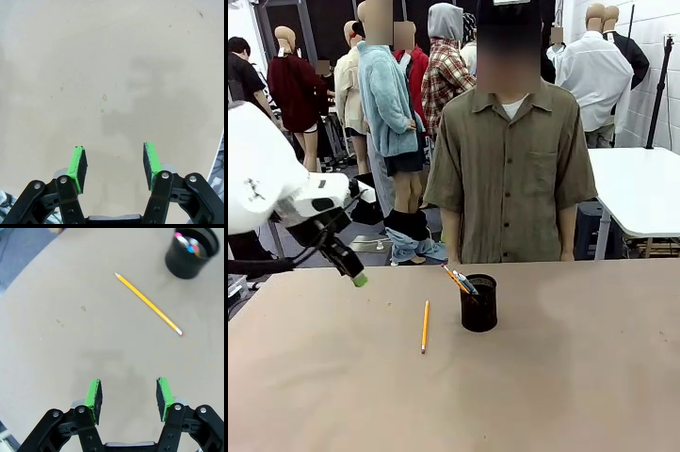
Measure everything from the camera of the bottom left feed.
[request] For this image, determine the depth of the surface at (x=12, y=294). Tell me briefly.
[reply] Maybe 35.0 cm.
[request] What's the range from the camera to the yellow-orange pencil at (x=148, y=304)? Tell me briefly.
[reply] Estimated at 31.2 cm.
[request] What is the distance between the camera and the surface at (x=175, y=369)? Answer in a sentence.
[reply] Its depth is about 30.8 cm.
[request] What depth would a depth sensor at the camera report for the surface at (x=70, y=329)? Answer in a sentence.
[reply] It's about 33.2 cm away.
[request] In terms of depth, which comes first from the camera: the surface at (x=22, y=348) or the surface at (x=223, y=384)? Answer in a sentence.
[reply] The closer one is the surface at (x=223, y=384).
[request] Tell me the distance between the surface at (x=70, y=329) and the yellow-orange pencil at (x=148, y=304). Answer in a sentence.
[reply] They're about 16.0 cm apart.
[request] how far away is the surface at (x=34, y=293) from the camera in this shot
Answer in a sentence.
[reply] I'd say 34.3 cm.
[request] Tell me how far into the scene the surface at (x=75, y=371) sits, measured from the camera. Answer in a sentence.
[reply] That's 32.9 cm.
